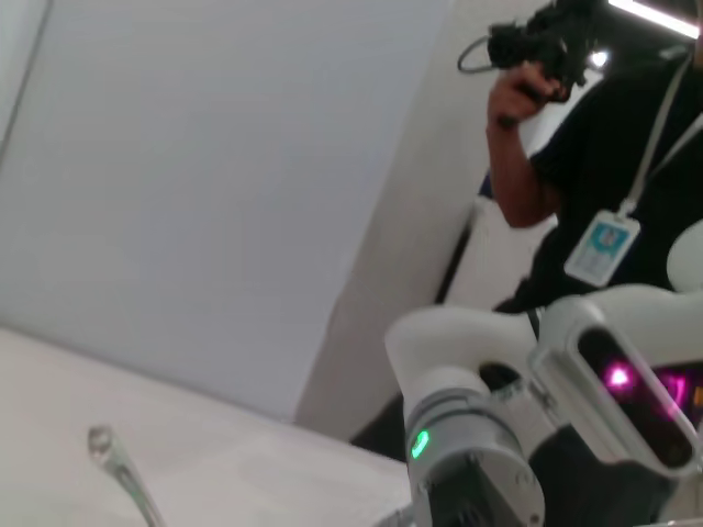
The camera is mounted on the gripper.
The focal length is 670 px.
In the depth comparison of the surface at (374, 102) and the lanyard at (604, 247), the closer one is the surface at (374, 102).
From where the picture was taken, the surface at (681, 108) is about 35.2 inches away.
The distance between the lens and the surface at (314, 337) is 29.7 inches.
Relative to the camera, the surface at (225, 48) sits at a depth of 27.7 inches.
